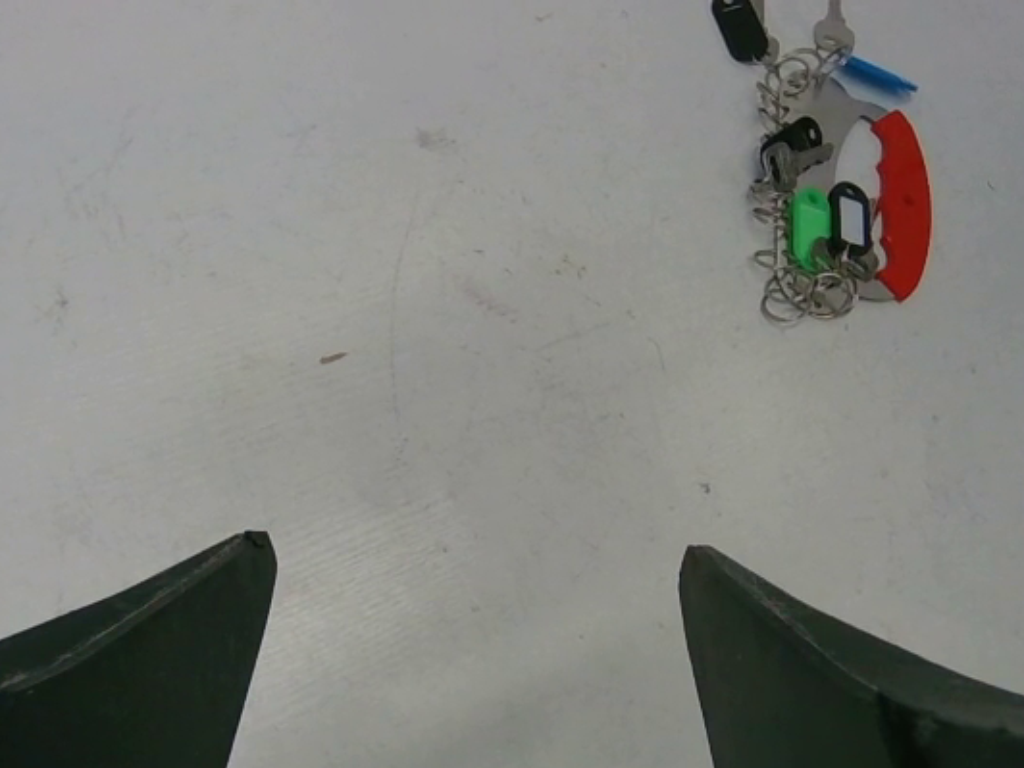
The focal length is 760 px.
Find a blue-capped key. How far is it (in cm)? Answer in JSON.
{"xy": [878, 79], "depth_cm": 43.1}
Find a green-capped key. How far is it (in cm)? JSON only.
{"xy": [811, 222], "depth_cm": 39.4}
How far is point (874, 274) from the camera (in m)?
0.398
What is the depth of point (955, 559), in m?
0.367
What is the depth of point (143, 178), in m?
0.362
